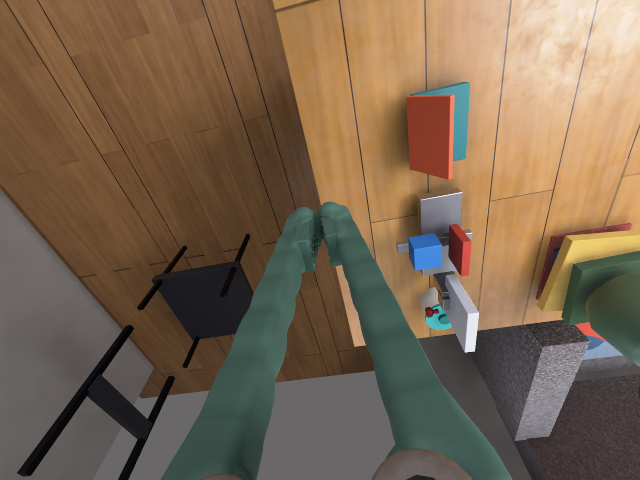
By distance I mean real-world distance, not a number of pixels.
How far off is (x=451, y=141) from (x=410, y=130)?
93mm

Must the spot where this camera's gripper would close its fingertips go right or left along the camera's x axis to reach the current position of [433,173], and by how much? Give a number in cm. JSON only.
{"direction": "right", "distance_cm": 21.5}

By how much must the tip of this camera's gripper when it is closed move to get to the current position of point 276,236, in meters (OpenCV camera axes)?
(-0.285, -0.014, 1.700)

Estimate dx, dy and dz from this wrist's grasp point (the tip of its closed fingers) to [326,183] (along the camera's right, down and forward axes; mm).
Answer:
(15, -120, 478)

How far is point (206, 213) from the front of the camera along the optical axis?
178.8 cm

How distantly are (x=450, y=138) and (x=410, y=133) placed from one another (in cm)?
9.2

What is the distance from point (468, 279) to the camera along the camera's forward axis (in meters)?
0.80

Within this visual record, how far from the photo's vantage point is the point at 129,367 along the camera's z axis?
2.38 m

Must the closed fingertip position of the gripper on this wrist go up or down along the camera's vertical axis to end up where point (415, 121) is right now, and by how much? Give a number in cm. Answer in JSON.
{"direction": "up", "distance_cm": 21.0}

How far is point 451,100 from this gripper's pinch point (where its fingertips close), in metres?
0.40

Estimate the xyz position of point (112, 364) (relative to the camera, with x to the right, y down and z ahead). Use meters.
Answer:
(-1.623, 0.974, 2.236)

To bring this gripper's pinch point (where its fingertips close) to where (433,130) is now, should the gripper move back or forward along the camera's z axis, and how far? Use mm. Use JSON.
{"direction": "forward", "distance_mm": 327}

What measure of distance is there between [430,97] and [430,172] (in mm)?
132

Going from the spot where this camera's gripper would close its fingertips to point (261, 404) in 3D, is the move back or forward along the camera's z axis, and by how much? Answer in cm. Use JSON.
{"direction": "back", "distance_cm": 10.1}

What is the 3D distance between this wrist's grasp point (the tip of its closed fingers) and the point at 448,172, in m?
0.42

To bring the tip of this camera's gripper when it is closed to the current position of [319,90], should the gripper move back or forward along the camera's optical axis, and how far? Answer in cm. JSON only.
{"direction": "forward", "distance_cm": 37.7}

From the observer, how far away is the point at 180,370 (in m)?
2.67

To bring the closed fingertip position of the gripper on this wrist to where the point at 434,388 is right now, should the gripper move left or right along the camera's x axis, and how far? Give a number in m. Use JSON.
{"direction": "right", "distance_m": 0.024}

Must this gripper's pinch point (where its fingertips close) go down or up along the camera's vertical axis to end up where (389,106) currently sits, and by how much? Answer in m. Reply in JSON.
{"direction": "up", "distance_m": 0.255}

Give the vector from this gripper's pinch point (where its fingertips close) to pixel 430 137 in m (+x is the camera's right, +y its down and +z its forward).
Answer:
(0.198, -0.175, 0.339)
